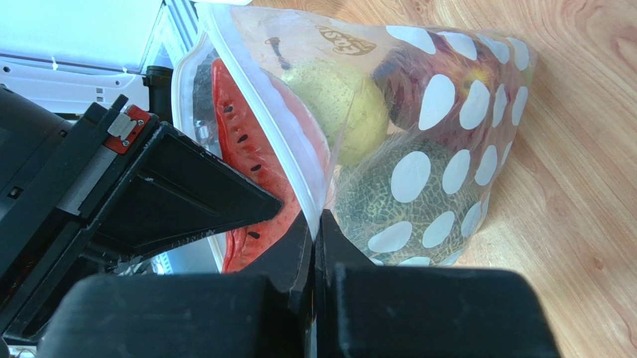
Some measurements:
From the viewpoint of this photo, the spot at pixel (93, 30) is 680 millimeters away.
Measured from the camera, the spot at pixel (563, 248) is 263 millimeters away.
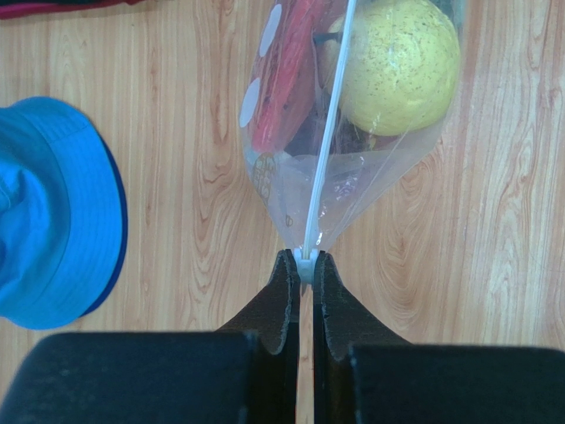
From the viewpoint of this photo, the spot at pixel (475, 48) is 319 millimeters away.
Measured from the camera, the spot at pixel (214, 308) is 410 millimeters away.
